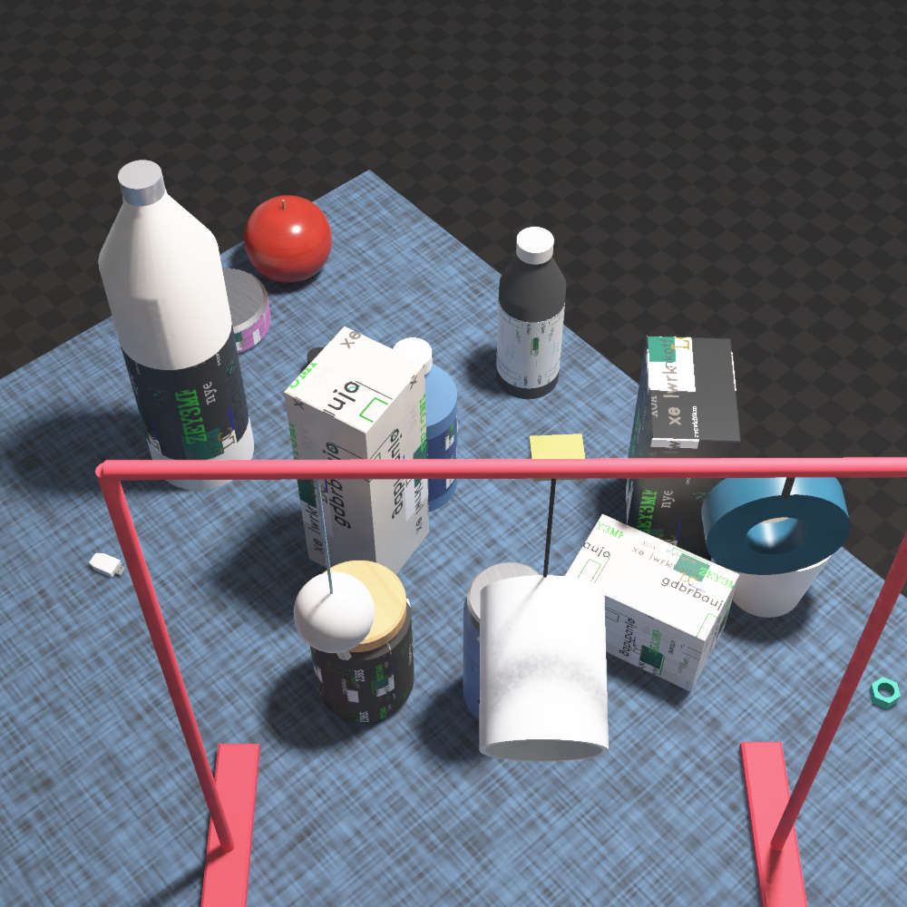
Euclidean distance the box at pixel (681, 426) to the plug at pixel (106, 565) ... 477 mm
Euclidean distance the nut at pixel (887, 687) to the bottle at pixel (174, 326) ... 603 mm
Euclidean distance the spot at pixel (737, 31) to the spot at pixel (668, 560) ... 2091 mm
